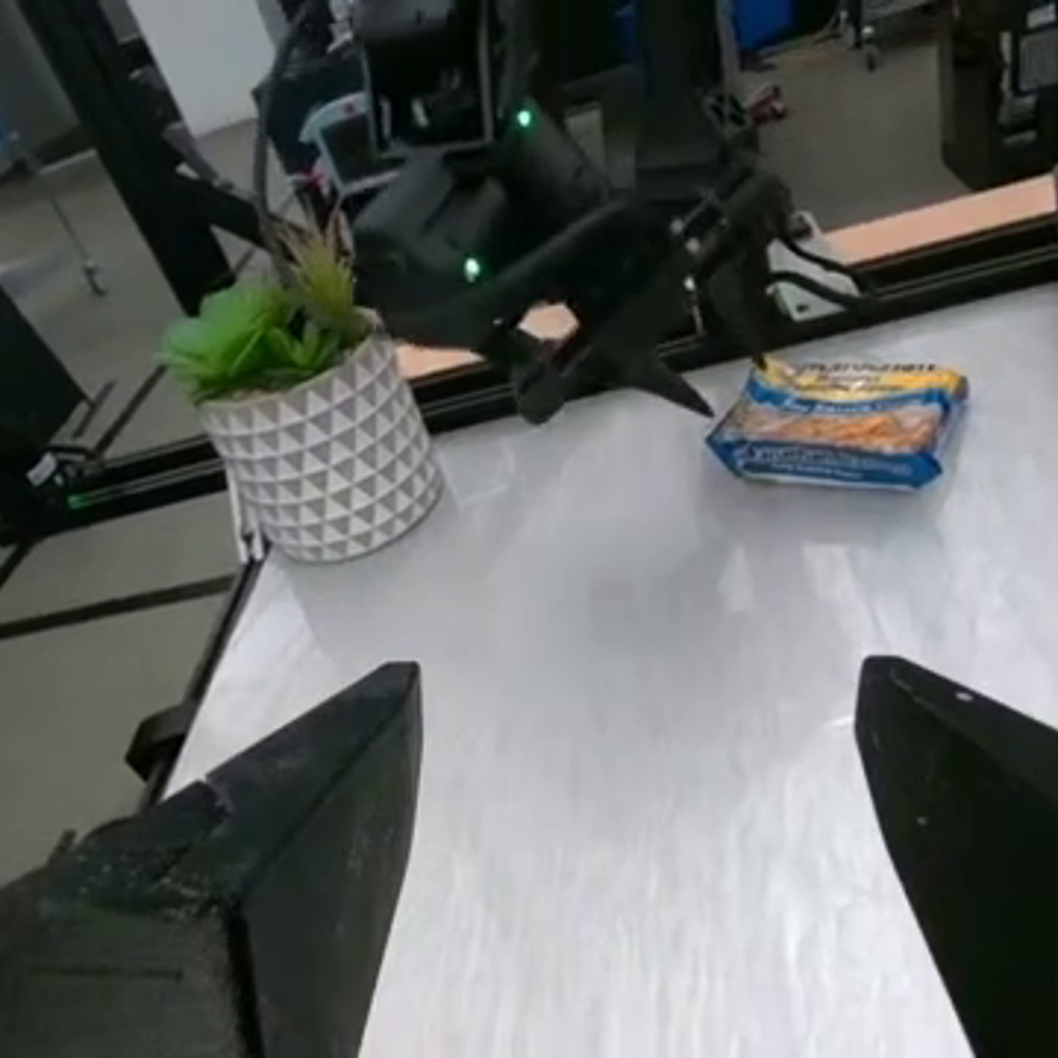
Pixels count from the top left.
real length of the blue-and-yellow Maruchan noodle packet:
12.7 centimeters
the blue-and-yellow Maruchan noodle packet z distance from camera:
53.1 centimeters
